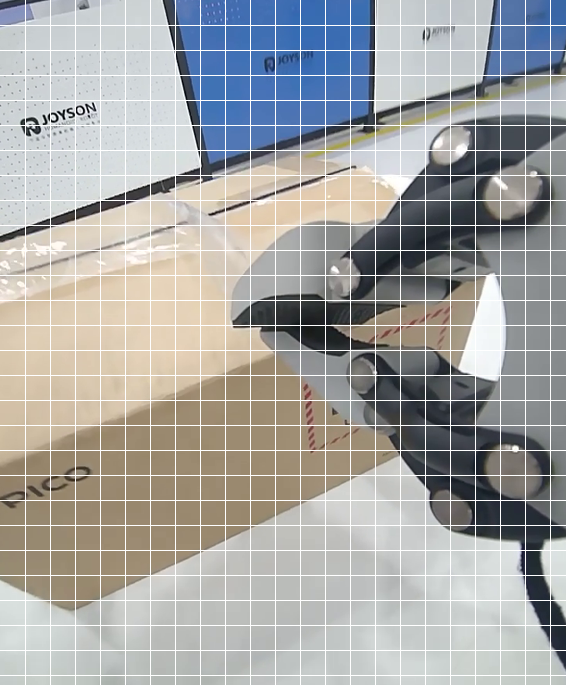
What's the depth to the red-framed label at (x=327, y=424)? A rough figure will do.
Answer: 24cm
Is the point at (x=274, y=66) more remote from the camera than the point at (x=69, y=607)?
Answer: yes
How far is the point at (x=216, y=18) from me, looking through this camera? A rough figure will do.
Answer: 193cm
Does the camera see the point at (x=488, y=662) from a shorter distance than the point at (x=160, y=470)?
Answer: no
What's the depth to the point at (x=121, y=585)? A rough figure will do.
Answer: 25cm
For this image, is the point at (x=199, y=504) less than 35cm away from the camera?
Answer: yes
